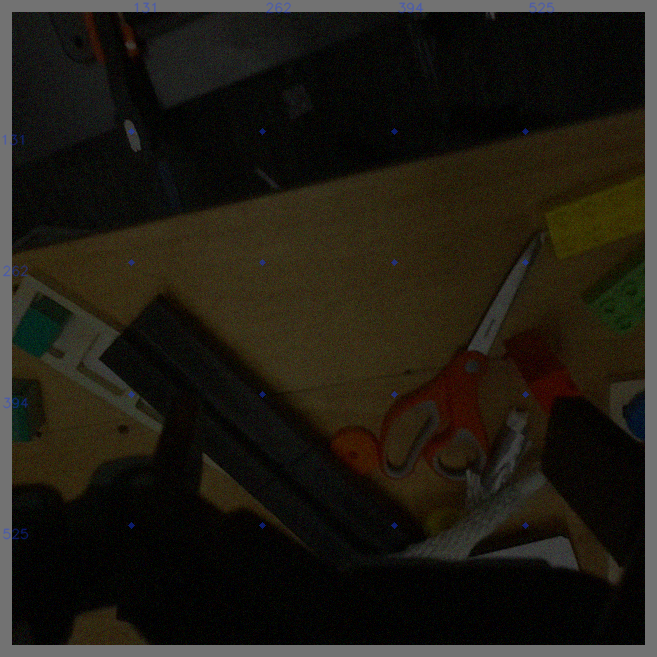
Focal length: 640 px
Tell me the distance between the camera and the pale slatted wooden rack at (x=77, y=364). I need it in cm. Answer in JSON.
{"answer_cm": 49.5}
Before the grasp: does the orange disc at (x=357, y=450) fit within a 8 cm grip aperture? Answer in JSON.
{"answer": true}
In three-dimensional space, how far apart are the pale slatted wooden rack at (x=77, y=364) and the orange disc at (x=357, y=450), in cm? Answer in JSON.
{"answer_cm": 22.4}
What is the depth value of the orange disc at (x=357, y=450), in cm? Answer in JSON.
{"answer_cm": 49.5}
